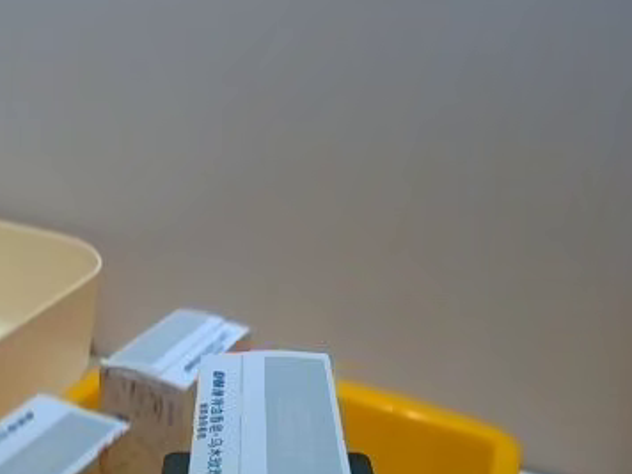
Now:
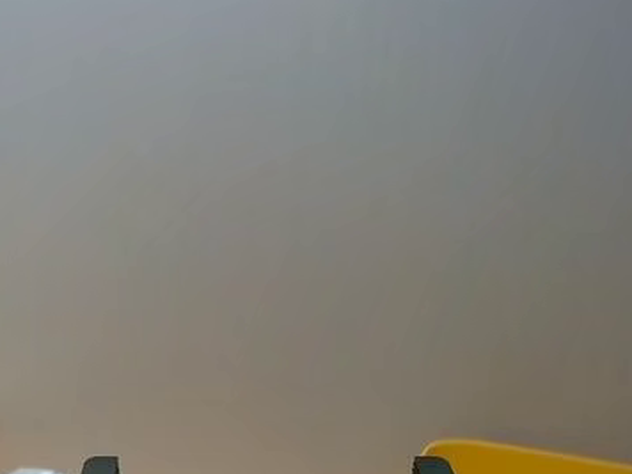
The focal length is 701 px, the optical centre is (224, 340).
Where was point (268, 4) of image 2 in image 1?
out of view
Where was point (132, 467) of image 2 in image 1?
[281, 309]
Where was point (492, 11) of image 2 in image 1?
out of view
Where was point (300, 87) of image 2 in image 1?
out of view
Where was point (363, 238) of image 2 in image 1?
out of view
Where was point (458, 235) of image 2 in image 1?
out of view
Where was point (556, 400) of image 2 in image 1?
out of view
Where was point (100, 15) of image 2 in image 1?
out of view
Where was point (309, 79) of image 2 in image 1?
out of view
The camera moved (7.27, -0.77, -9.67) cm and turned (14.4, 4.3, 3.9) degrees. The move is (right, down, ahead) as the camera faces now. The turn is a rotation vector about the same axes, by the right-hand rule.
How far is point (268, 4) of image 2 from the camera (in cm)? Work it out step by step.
In image 1: out of view, so can't triangulate
Depth by eye ≈ 43.2 cm
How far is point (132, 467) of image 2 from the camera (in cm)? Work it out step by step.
In image 1: (281, 309)
Lens distortion: small
Without the rotation = (281, 309) rotated by (-14.4, -4.3, -3.9) degrees = (232, 485)
Disparity in x = 232 − 132 = 100 px
Pixels from centre = 232 − 224 = 8 px
Depth = (focal length × move right − pixels from centre × move ahead) / disparity = (701 × 7.27 − 8 × (-9.67)) / 100 = (5096.27 − (-77.36)) / 100 = 5173.63 / 100 = 51.7 cm
